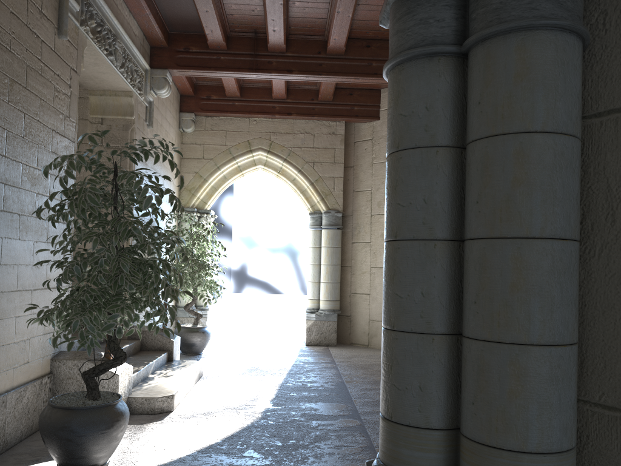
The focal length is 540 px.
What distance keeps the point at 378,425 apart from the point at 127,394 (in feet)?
5.35

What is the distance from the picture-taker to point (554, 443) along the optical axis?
1.16 meters

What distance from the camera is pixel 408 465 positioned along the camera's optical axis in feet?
4.37

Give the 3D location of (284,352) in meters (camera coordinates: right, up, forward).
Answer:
(-0.31, -1.11, 6.30)

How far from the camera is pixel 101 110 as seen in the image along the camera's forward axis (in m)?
4.86

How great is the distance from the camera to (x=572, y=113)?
3.92ft

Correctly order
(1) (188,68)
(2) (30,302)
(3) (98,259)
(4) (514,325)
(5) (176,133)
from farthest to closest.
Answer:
(5) (176,133), (1) (188,68), (2) (30,302), (3) (98,259), (4) (514,325)

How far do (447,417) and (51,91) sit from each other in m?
3.00

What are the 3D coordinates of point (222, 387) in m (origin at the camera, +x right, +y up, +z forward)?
(-0.71, -1.05, 4.38)

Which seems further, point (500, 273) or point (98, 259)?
point (98, 259)

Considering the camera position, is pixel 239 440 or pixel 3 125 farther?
pixel 239 440

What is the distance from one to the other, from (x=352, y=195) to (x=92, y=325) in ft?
16.8

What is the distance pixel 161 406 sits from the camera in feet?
11.6

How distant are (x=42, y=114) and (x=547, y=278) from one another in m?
2.95

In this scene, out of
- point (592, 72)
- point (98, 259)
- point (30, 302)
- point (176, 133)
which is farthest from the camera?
point (176, 133)

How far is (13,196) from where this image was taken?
2.79 metres

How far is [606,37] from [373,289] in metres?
5.72

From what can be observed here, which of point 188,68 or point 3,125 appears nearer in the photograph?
point 3,125

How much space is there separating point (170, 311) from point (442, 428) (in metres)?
1.64

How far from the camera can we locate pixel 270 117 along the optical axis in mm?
6939

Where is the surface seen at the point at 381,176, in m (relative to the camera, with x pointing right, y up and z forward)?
(0.91, 1.05, 6.89)

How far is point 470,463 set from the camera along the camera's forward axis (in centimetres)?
124

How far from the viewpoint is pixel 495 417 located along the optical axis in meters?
1.19
